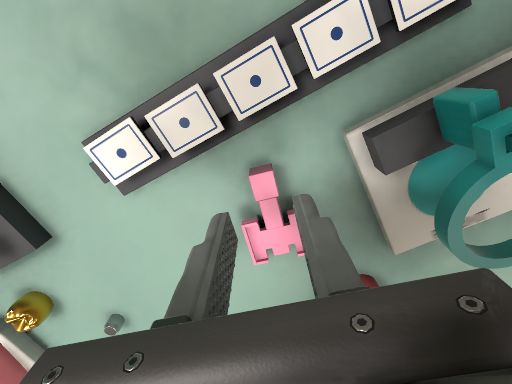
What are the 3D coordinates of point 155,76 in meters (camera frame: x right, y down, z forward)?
(-0.069, -0.079, 0.182)

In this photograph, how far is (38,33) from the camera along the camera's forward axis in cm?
17.3

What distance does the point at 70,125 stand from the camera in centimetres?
19.6

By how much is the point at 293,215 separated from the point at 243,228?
3.9cm

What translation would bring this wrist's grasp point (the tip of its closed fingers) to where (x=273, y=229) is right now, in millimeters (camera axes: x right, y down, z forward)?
(9, 14, 56)

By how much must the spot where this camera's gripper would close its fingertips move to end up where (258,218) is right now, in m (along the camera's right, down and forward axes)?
(-0.002, 0.007, 0.073)

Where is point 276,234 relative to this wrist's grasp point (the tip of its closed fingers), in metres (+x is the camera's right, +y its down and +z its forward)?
(0.012, 0.018, 0.057)

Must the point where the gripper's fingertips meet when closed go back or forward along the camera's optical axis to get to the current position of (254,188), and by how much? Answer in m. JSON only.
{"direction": "forward", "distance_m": 0.042}

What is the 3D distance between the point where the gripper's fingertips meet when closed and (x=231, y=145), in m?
0.07

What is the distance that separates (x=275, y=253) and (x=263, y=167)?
72 millimetres

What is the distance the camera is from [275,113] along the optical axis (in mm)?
190

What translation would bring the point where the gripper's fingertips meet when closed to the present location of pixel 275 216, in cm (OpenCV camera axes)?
(1.0, 0.3, 5.1)

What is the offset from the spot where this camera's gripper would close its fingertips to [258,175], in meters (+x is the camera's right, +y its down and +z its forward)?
(-0.003, -0.027, 0.038)

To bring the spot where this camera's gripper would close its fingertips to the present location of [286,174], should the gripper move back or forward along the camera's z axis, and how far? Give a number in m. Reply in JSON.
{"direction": "forward", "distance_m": 0.057}

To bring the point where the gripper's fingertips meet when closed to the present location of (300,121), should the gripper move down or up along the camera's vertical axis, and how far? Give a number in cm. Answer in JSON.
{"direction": "up", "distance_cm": 6.6}

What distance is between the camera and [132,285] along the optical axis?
256mm

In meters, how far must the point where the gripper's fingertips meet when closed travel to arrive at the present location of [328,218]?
0.05

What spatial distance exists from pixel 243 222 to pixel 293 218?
0.127 ft

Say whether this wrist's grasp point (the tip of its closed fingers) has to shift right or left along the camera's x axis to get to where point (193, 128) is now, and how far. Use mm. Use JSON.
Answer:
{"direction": "left", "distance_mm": 47}

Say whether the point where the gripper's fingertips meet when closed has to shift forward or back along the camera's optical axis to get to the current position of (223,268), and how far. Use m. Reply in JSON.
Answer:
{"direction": "back", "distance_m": 0.035}
